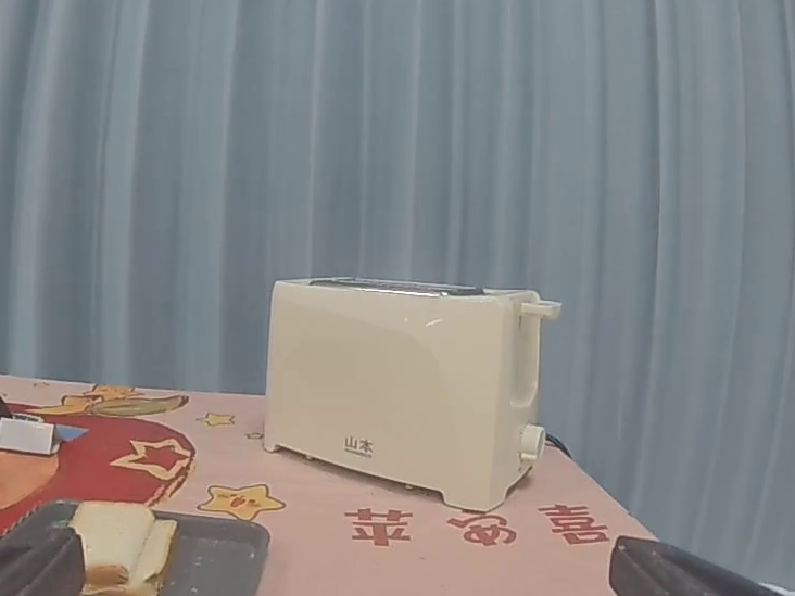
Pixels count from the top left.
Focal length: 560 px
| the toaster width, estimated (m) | 0.16 |
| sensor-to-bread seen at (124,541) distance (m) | 0.28 |
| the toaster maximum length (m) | 0.23 |
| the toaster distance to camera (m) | 0.42 |
